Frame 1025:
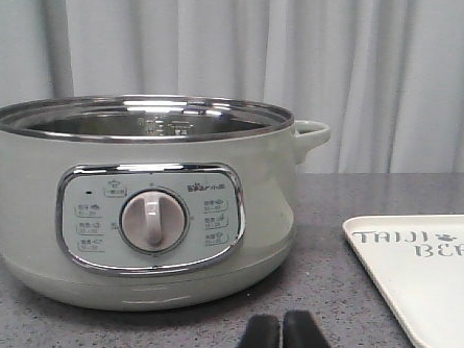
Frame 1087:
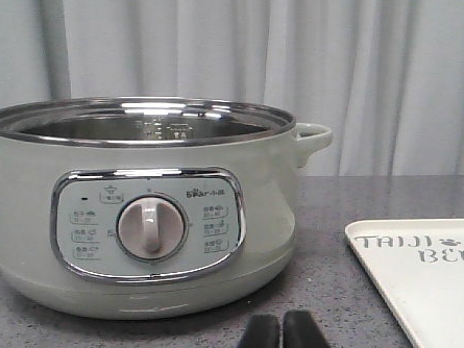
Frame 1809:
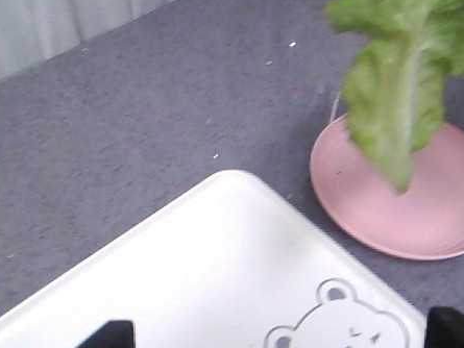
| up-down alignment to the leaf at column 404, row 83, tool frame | up: 3.2 centimeters |
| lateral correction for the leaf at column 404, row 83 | right |
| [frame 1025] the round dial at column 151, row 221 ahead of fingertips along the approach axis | 19.5 centimeters |
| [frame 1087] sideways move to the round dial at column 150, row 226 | left: 7.2 centimeters |
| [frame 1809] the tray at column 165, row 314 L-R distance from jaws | left: 9.2 centimeters |
